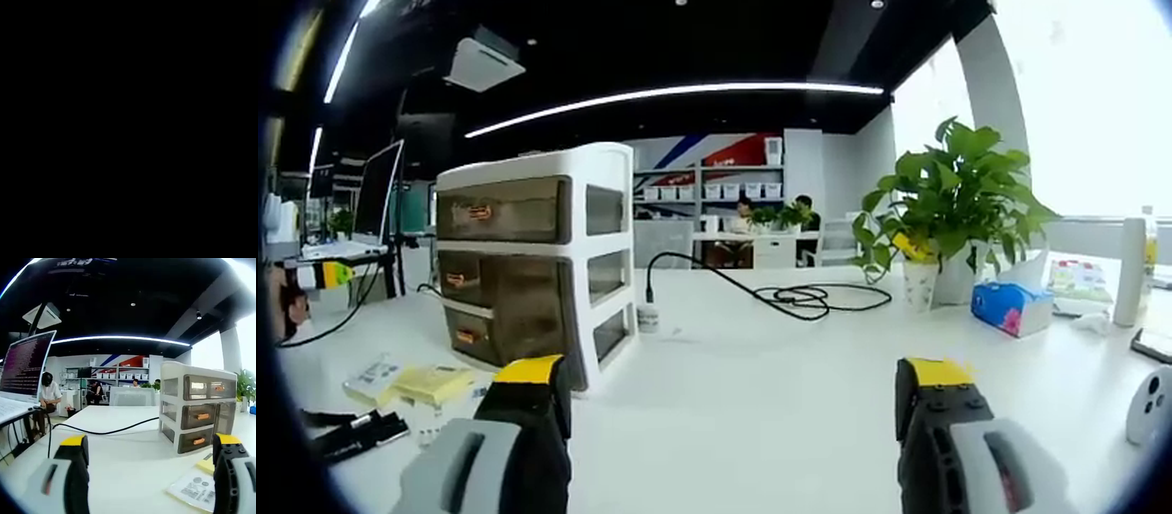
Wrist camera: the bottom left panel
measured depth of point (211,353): 2.48 m
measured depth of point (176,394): 0.27 m
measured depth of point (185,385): 0.23 m
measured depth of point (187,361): 3.88 m
